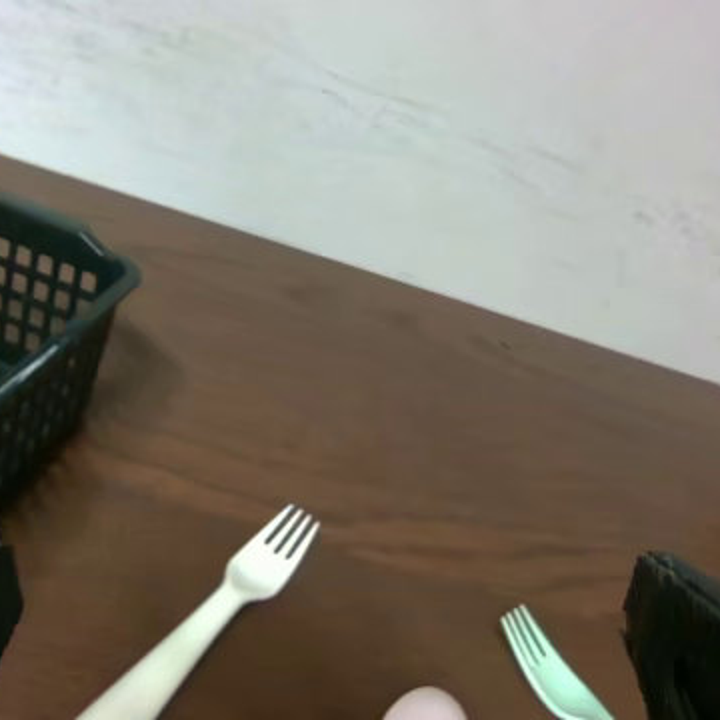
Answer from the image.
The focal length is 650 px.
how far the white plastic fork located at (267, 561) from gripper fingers 8.5 in
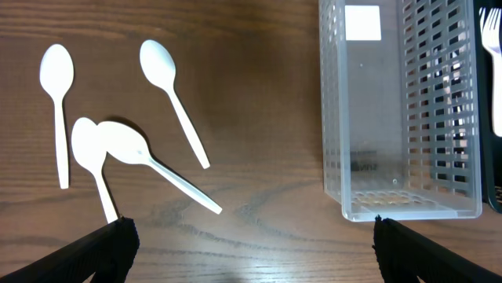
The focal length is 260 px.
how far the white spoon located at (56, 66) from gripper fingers 12.9 in
